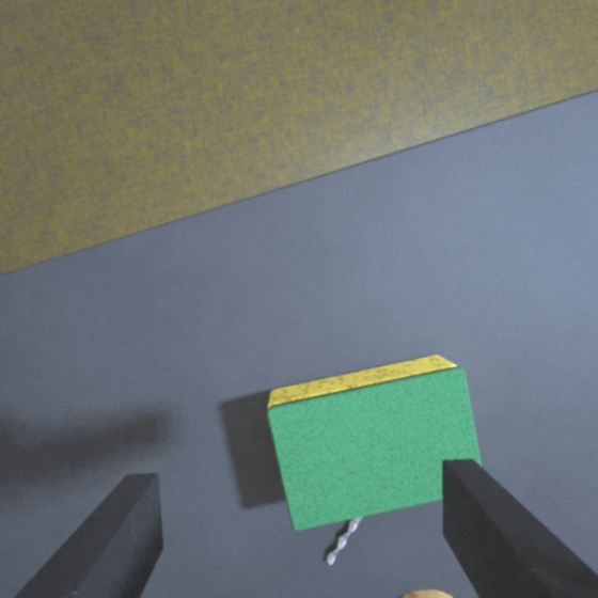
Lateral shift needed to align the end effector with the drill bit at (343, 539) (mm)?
right 29 mm
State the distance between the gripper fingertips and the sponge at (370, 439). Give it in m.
0.100 m
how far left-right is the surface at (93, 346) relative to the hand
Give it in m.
left 0.125 m
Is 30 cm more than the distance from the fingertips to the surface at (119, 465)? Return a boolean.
true
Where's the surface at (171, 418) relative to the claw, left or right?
left
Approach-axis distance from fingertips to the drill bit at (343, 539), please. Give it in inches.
4.7 in
